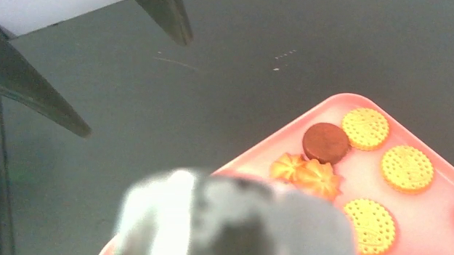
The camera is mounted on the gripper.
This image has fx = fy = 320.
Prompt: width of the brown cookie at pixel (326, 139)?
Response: I'd put it at 44 mm.

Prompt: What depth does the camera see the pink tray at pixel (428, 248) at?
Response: Maybe 253 mm.

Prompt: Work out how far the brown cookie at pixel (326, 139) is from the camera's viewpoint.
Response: It's 304 mm away.

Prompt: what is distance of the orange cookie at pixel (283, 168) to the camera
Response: Somewhere near 293 mm.

